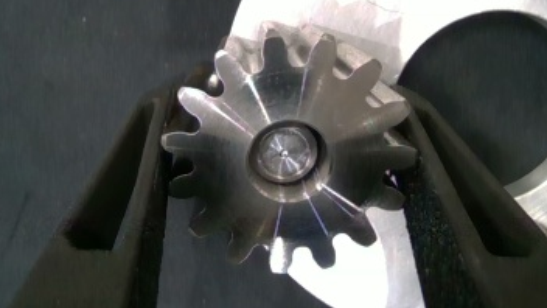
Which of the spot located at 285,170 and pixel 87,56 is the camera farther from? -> pixel 87,56
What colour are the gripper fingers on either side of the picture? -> The gripper fingers are black.
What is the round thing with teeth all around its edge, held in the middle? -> A gear
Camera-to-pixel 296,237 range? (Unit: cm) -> 10.4cm
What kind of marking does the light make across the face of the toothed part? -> Bright radiating streaks
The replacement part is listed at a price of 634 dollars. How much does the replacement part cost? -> 634 dollars
